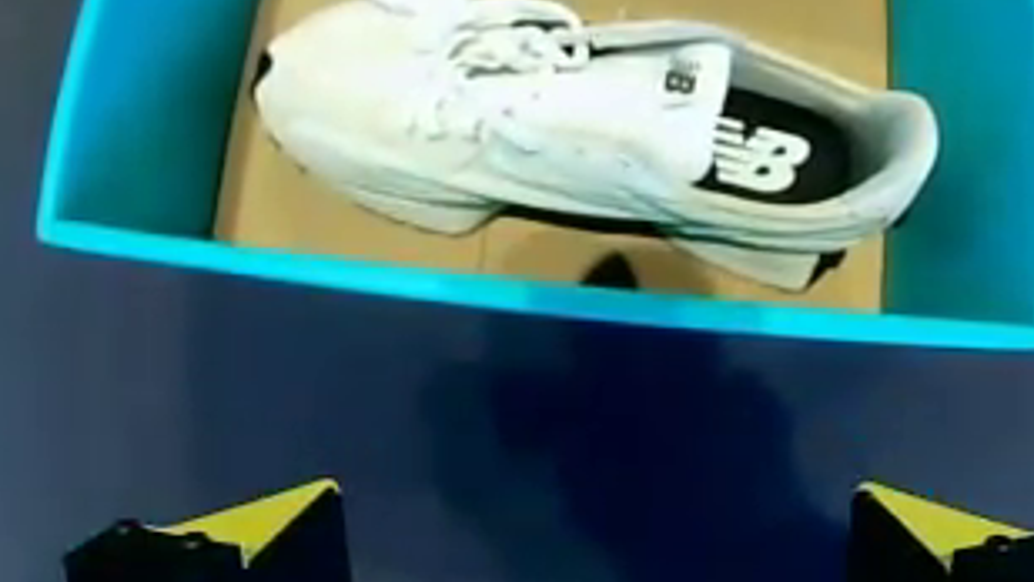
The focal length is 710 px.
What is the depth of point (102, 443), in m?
0.31
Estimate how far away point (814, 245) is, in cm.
27.3
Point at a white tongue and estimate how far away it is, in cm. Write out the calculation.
Position in the image: (654, 102)
Edges: (554, 79), (718, 116)
Size in pixels = sqrt((718 - 554)^2 + (116 - 79)^2) = 168 px
Actual size: about 6.1 cm
Depth = focal length * actual size / size in pixels = 710 * 6.1 / 168 = 25.8 cm
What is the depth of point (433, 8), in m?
0.26
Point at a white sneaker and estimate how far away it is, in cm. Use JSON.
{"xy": [443, 105], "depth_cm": 25.9}
